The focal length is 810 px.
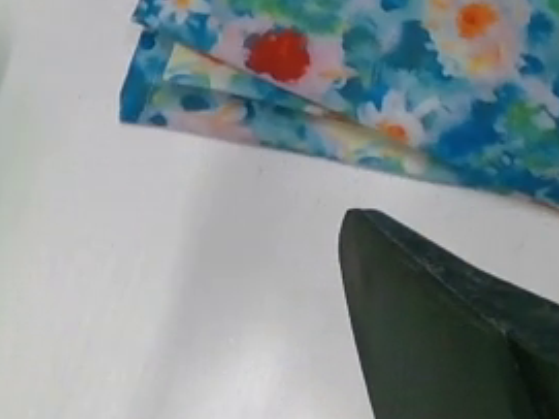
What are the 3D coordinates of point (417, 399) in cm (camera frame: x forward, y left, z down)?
(11.5, -1.8, 2.5)

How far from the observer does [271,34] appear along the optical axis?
1.003ft

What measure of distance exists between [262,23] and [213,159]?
0.058 metres

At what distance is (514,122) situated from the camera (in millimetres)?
302

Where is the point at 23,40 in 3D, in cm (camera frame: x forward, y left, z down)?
(34.2, 11.3, -7.5)

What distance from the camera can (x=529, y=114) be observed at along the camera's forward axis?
0.302 meters

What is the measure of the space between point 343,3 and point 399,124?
0.162ft

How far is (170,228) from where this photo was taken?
12.81 inches

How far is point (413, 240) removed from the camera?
5.08 inches

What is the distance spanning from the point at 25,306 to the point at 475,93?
0.196 meters

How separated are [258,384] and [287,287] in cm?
3.8

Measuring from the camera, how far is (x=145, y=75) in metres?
0.331

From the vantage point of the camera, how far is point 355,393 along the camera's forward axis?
310 mm

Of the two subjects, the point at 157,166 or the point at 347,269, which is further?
the point at 157,166

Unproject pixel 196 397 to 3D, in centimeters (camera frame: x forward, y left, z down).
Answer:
(31.7, 3.3, 7.2)

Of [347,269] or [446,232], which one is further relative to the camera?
[446,232]

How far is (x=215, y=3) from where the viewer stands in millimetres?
305

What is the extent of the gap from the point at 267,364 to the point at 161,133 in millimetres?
100

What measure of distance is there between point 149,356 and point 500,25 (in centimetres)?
18.1

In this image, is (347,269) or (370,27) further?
(370,27)

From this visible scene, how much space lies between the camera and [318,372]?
312mm
